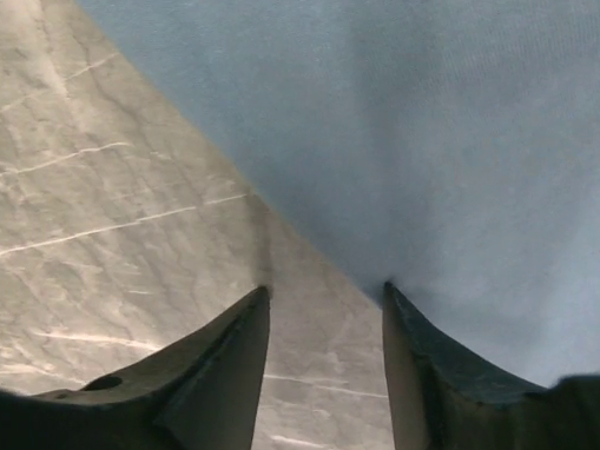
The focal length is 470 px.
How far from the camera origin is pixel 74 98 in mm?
114

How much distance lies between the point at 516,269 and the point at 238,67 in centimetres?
10.3

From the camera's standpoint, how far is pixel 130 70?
0.110 meters

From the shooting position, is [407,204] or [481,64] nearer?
[481,64]

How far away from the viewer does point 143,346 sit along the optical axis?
16.7cm

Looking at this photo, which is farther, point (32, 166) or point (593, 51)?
point (32, 166)

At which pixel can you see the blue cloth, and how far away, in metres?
(485,136), 0.116 metres

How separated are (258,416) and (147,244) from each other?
0.096 meters

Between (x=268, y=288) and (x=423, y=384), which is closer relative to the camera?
(x=423, y=384)

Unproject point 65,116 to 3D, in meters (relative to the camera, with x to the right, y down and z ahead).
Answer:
(-0.056, -0.026, 0.117)

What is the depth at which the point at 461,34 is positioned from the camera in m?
0.102

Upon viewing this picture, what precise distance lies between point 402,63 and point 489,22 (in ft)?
0.068

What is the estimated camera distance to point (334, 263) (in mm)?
143

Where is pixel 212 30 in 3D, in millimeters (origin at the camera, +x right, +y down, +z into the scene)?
(-19, -42, 104)

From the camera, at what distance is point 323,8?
100 millimetres

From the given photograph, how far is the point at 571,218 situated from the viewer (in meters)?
0.131

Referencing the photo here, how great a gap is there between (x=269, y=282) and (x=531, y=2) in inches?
4.04

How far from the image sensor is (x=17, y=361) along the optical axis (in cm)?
17.3
